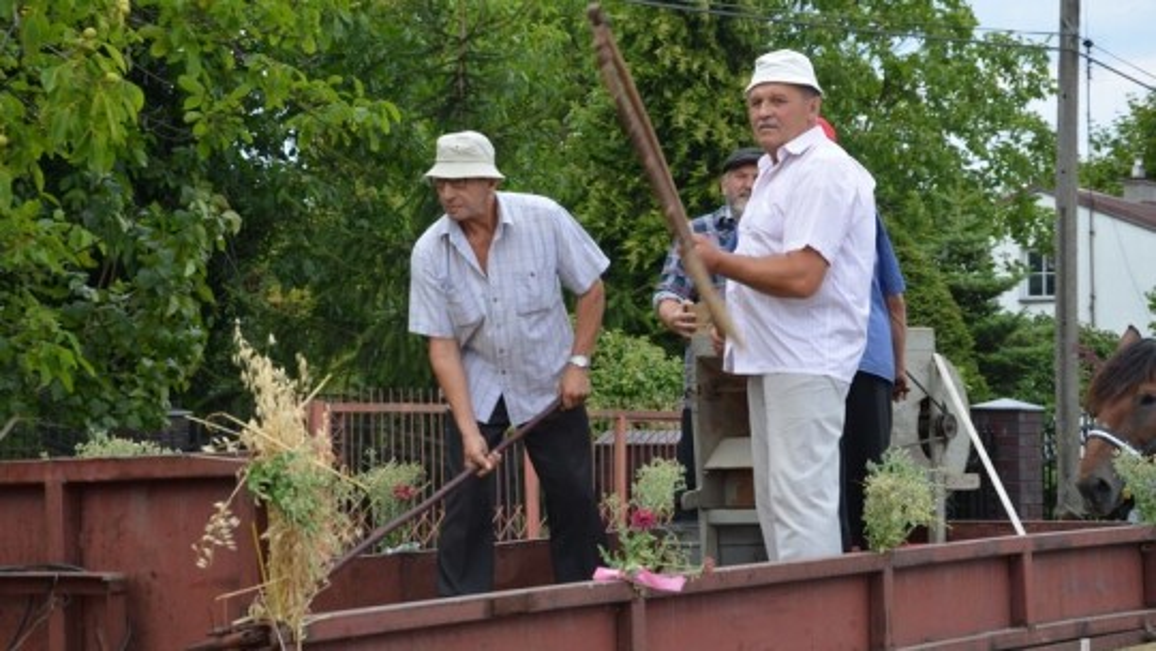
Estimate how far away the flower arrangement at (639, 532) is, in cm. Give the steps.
Edges: (657, 458), (656, 590)
True size ≈ 36.1 cm
Apparent size = √((657 − 656)² + (590 − 458)²) = 132 px
Focal length ≈ 2240 px
Depth = focal length × true size ÷ apparent size = 2240 × 36.1 ÷ 132 = 612.6 cm
